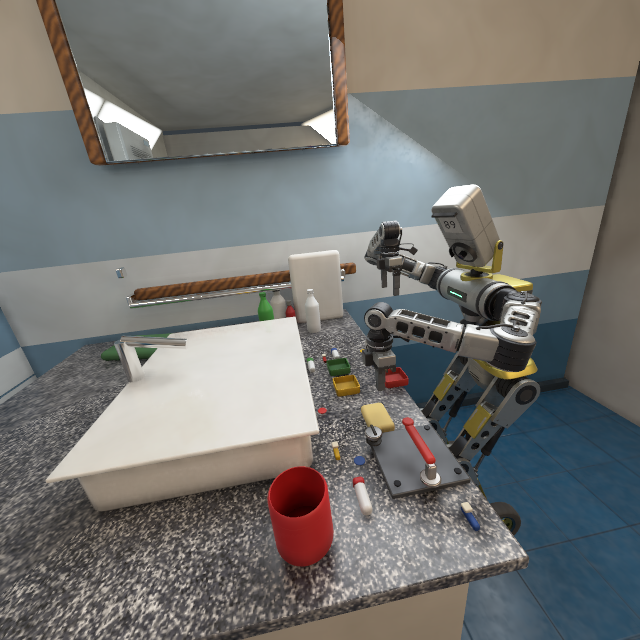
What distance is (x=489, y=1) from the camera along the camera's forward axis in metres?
1.363

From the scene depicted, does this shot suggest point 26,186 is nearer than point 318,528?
No

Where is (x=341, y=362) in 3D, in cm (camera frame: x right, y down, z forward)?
(8.6, 16.9, 116.2)

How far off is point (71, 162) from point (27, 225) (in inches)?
14.98

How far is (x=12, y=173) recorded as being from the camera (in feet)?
4.337

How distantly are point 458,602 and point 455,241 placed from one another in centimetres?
95.7

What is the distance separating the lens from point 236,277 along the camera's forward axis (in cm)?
154.2

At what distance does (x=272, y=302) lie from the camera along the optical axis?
1586 mm

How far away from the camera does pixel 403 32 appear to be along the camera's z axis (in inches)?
53.35

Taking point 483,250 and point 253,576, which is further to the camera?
point 483,250

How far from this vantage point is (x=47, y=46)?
47.10 inches

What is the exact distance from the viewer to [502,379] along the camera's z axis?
43.05 inches

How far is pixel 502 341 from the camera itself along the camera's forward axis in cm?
60.0

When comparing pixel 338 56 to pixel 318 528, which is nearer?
pixel 318 528

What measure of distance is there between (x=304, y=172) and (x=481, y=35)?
3.471 ft

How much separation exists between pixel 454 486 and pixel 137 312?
167.8 cm

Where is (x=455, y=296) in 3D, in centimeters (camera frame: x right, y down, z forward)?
(49.4, -8.6, 106.4)

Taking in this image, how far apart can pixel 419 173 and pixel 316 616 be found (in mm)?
1773

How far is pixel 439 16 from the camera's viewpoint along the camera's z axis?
1.354m

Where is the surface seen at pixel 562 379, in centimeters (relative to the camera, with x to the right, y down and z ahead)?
(185.0, 45.4, 222.5)

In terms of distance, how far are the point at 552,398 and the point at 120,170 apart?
9.924 ft

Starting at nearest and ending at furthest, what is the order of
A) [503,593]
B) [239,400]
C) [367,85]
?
[239,400] → [503,593] → [367,85]

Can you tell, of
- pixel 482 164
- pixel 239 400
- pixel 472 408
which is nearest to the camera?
pixel 239 400
